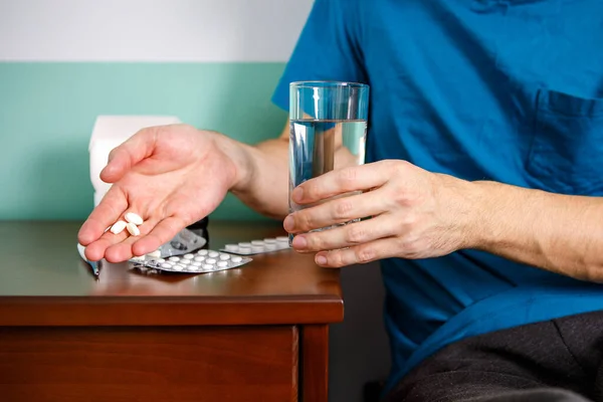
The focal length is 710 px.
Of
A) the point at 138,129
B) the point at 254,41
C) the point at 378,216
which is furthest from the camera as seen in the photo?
the point at 254,41

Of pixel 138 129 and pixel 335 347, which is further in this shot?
pixel 335 347

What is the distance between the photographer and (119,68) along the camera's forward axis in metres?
1.35

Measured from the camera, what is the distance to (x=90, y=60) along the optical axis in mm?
1341

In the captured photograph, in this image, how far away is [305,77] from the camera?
3.92ft

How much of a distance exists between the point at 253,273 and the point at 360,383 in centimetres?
69

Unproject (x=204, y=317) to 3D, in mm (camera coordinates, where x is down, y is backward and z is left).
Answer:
(122, -745, 102)

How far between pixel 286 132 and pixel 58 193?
471 mm

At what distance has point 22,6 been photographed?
132 centimetres

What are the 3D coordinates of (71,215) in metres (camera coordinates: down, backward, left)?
(0.03, -1.37, 0.44)

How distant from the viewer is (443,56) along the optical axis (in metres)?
1.06

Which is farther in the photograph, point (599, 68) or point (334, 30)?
point (334, 30)

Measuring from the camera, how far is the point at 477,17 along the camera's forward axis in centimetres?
103

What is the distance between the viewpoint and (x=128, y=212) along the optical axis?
2.87 ft

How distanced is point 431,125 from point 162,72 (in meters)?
0.55

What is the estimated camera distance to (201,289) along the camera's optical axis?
2.57 ft

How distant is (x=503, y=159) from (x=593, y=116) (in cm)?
13

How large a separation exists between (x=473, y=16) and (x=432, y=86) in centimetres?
12

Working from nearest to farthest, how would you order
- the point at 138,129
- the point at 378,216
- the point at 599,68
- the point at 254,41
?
the point at 378,216 < the point at 599,68 < the point at 138,129 < the point at 254,41

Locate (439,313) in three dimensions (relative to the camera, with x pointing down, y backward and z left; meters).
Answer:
(0.16, -1.02, -0.20)

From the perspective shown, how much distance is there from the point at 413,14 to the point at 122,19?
57cm

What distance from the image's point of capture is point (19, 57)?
1333 millimetres

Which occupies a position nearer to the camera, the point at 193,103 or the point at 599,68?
the point at 599,68
